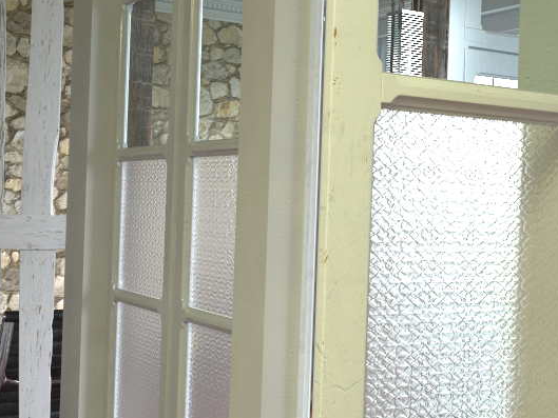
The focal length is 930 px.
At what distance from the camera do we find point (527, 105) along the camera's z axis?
1152 millimetres

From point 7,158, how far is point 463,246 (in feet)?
17.3

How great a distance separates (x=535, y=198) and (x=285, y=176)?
0.81 meters

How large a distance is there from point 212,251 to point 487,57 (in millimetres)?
1292

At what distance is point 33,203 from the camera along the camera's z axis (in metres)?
3.20

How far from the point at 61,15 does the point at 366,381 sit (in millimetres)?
2503

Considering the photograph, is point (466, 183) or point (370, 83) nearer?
point (370, 83)

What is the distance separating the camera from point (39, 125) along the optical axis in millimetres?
3207

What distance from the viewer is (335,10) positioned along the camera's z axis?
100cm

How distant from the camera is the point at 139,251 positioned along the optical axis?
8.94 feet

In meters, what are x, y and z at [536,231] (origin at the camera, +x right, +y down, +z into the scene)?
(0.32, 0.03, 1.19)

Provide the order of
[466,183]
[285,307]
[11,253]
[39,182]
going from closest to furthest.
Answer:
[466,183]
[285,307]
[39,182]
[11,253]

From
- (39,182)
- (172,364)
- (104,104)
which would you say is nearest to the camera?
(172,364)

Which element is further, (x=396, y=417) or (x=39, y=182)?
(x=39, y=182)

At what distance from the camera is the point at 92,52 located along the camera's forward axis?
2856 millimetres

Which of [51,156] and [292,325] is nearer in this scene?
[292,325]

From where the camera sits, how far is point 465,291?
1.13m

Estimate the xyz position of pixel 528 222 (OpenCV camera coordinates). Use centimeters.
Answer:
(31, 2, 118)

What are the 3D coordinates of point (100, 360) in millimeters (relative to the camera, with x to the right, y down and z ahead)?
(-554, 472, 2892)

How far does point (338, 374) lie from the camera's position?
102cm

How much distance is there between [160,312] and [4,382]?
1279 mm

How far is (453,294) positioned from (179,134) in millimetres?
1502

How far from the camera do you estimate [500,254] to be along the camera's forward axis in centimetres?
116
